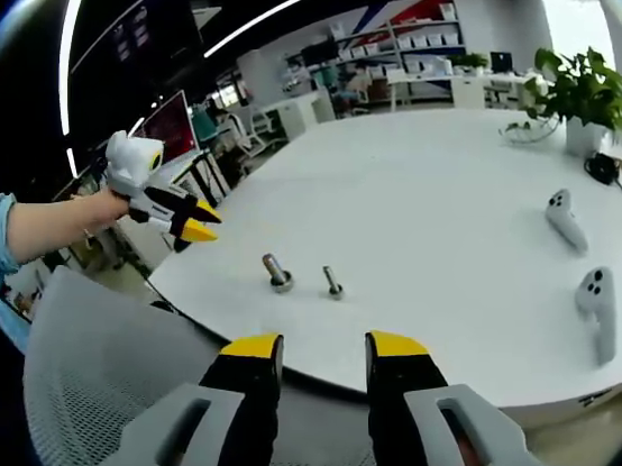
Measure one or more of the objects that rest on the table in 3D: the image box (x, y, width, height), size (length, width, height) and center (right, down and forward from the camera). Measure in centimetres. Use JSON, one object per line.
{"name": "metal bolt", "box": [263, 254, 30, 39], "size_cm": [3.3, 2.2, 5.4], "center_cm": [-5.2, 6.8, 36.7]}

